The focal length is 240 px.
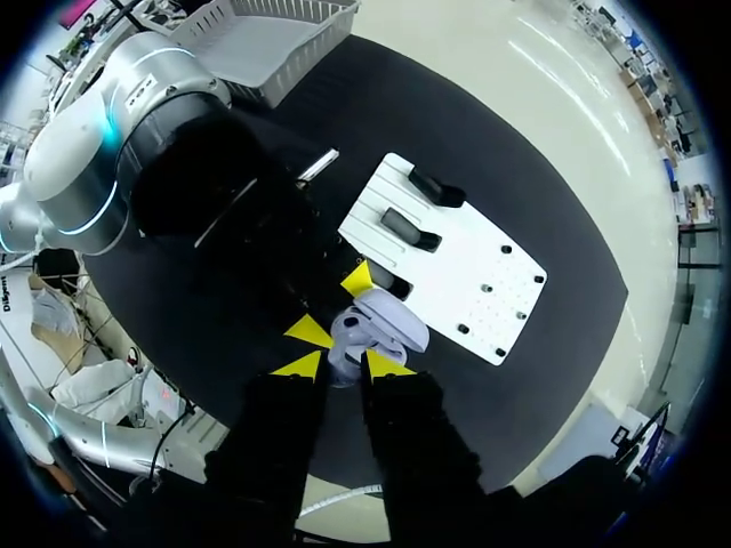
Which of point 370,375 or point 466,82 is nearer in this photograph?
point 370,375

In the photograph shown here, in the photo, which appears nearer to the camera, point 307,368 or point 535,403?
point 307,368

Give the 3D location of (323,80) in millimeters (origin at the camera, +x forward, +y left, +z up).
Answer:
(273, 40, 271)

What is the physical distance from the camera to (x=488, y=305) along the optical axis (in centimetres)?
28.0

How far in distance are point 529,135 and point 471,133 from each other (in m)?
0.128

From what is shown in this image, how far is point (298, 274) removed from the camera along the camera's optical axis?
0.472 feet

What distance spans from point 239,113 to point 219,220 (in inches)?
10.24

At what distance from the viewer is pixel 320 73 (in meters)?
0.272

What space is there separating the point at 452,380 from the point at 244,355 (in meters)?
0.286

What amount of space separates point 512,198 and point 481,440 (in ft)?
1.317

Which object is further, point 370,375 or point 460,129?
point 460,129

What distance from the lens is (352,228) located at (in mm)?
276

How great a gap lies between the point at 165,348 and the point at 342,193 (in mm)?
362

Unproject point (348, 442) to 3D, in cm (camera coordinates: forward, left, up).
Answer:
(29.2, 0.4, -26.4)

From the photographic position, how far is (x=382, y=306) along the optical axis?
0.400 feet

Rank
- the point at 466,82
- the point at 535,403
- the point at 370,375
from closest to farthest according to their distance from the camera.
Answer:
1. the point at 370,375
2. the point at 466,82
3. the point at 535,403

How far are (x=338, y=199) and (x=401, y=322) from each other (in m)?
0.197

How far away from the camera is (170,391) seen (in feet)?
2.268

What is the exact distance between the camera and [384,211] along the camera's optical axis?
276mm

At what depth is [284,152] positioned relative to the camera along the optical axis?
0.276m

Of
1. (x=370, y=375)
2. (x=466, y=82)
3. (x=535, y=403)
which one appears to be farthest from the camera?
(x=535, y=403)

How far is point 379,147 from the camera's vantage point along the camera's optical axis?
278 millimetres

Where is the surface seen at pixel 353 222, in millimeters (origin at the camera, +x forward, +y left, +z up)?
(276, -2, 51)
